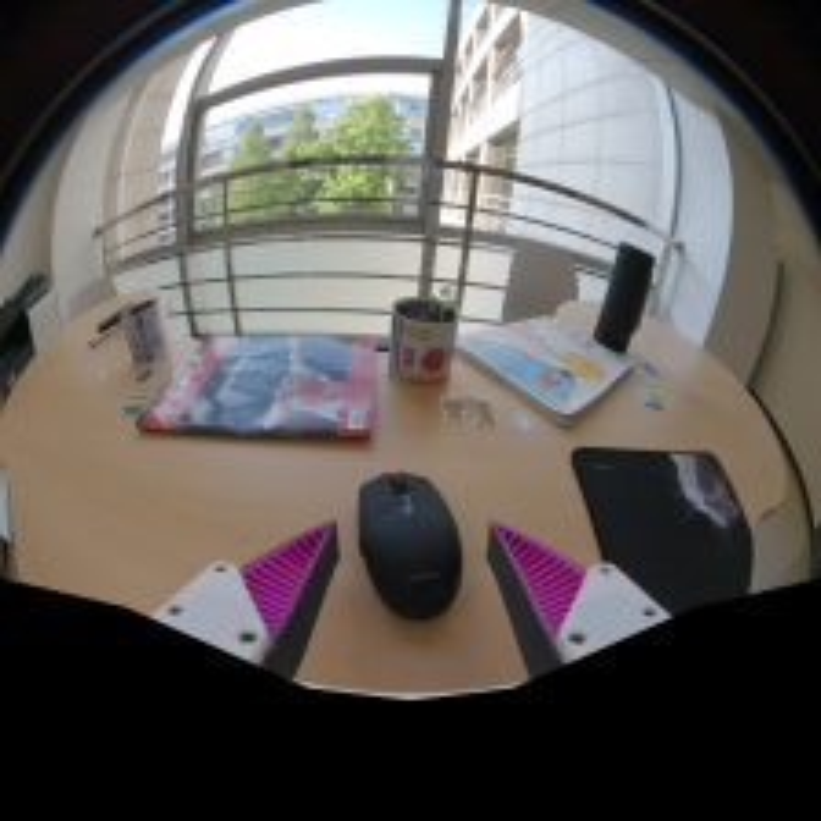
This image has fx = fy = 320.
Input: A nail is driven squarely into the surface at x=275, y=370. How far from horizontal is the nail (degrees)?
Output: 89 deg
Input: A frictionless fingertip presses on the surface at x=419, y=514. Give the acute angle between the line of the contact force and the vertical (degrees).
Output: 10 deg
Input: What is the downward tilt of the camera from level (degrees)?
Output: 39 deg
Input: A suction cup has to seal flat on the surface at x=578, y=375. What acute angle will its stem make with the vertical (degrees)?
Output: 0 deg
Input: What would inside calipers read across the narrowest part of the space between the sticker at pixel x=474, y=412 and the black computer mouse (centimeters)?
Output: 10.5 cm
